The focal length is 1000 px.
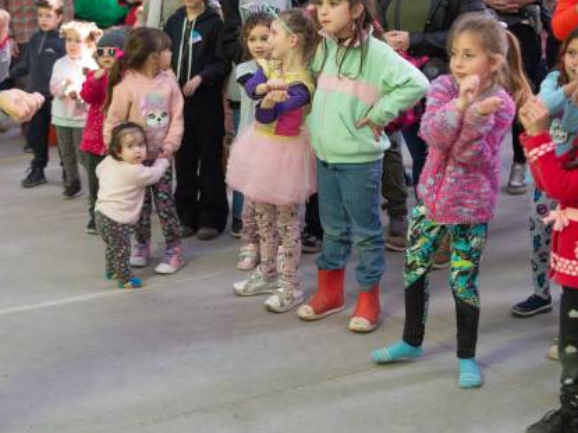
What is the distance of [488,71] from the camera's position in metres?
3.70

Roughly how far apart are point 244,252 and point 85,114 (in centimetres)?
156

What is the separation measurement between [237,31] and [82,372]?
2.31 metres

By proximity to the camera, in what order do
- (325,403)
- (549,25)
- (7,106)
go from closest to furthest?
(7,106) < (325,403) < (549,25)

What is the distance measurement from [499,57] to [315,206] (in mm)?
2114

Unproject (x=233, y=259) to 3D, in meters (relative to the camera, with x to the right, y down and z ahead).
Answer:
(-0.31, 0.24, 5.55)

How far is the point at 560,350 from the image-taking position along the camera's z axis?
332cm

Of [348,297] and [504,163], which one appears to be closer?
[348,297]

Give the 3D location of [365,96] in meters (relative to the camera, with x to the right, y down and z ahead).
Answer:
(0.32, -0.51, 4.26)

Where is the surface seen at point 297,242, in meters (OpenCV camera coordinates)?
(0.04, 0.12, 4.76)

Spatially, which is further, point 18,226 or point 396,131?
point 18,226

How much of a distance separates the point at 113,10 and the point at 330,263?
15.9 ft

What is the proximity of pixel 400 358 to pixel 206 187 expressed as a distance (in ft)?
7.09

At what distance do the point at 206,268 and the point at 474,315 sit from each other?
1909 mm

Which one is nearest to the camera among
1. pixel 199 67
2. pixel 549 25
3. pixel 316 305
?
pixel 316 305

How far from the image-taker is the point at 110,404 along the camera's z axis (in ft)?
12.3

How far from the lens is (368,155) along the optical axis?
4.27 meters

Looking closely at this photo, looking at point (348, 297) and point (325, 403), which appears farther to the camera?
point (348, 297)

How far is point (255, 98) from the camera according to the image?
4.62 meters

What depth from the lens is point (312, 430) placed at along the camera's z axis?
3.53m

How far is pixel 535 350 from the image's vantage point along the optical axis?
4.24 metres

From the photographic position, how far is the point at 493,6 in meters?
6.00

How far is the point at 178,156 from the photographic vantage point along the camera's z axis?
5.84m
